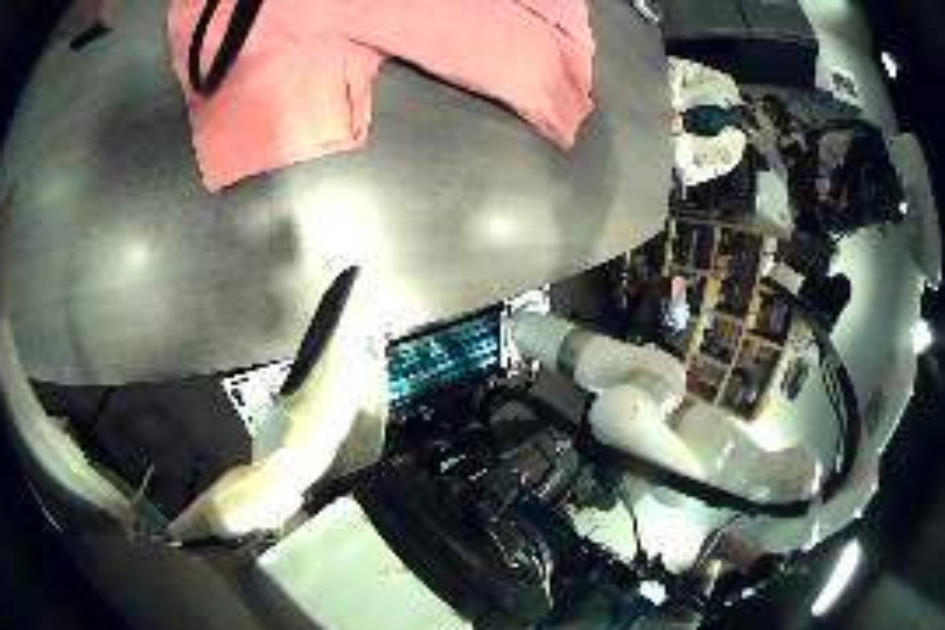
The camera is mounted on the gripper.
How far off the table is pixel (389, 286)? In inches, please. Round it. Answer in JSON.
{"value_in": 0}
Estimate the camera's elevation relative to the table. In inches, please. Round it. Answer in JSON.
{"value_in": 10}
